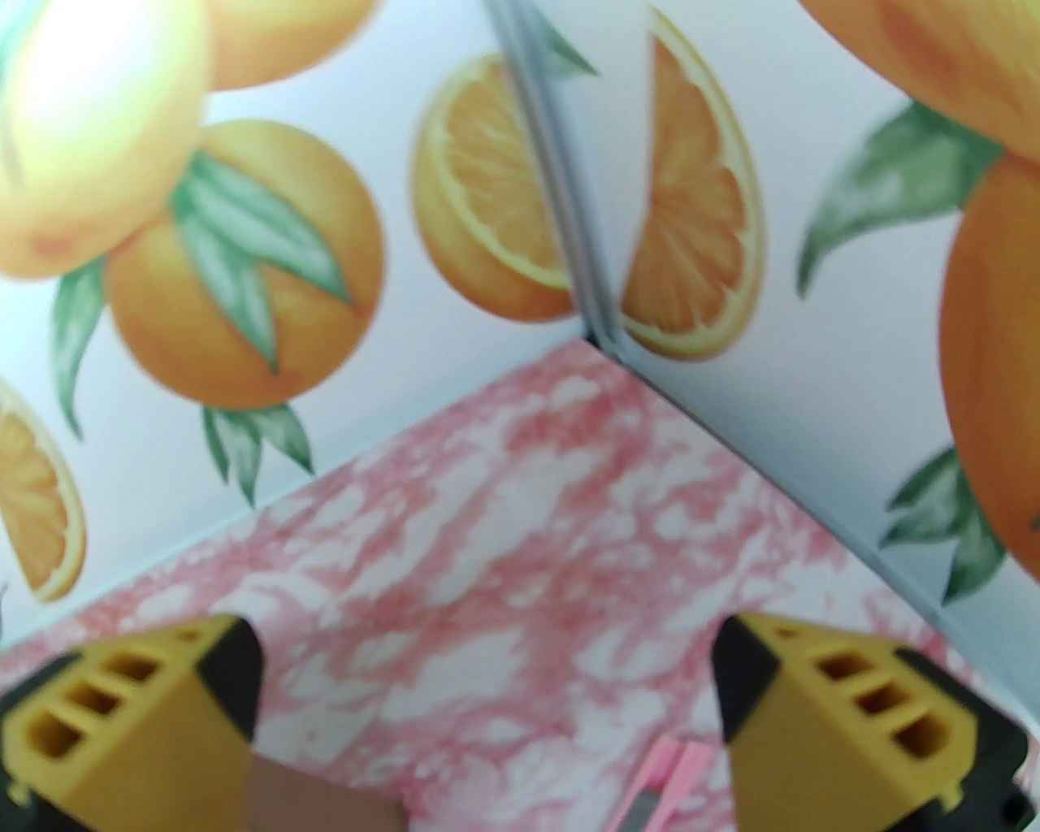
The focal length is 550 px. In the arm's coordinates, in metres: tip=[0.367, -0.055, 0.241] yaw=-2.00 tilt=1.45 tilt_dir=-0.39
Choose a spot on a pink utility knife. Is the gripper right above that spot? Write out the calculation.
Pink utility knife: pixel (673, 767)
Going straight down, the gripper lands at: (619, 815)
Gap right in the image ~ 0.034 m
Gap up in the image ~ 0.024 m
Image right, in the arm's axes = (cos(yaw), sin(yaw)) = (cos(-2.00), sin(-2.00)) = (-0.416, -0.909)
Image up, in the arm's axes = (-sin(yaw), cos(yaw)) = (0.909, -0.416)
Move = gap right * image right + gap up * image up = 0.034 * (-0.416, -0.909) + 0.024 * (0.909, -0.416) = (0.008, -0.041) m
Goal = tip + move = (0.367, -0.055) + (0.008, -0.041) = (0.375, -0.096) m
Length of the move = sqrt(0.008**2 + (-0.041)**2) = 0.042 m
Lined up (within 0.02 m)? 0.042 >= 0.02, so no
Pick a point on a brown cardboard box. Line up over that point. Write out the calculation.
Brown cardboard box: pixel (287, 799)
Going straight down, the gripper lands at: (619, 815)
Gap right in the image ~ -0.139 m
Gap up in the image ~ -0.006 m (measured in the arm's xy plane; from this camera angle, the point appears above the landing spot)
Image right, in the arm's axes = (cos(yaw), sin(yaw)) = (cos(-2.00), sin(-2.00)) = (-0.416, -0.909)
Image up, in the arm's axes = (-sin(yaw), cos(yaw)) = (0.909, -0.416)
Move = gap right * image right + gap up * image up = -0.139 * (-0.416, -0.909) + (-0.006) * (0.909, -0.416) = (0.052, 0.129) m
Goal = tip + move = (0.367, -0.055) + (0.052, 0.129) = (0.419, 0.074) m
Length of the move = sqrt(0.052**2 + 0.129**2) = 0.139 m
Lined up already (within 0.02 m)? 0.139 >= 0.02, so no
